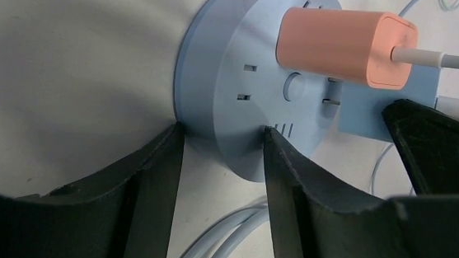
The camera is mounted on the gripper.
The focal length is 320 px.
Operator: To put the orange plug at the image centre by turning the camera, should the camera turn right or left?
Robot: Right.
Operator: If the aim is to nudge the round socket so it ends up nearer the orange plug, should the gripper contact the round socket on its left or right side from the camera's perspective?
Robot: Left.
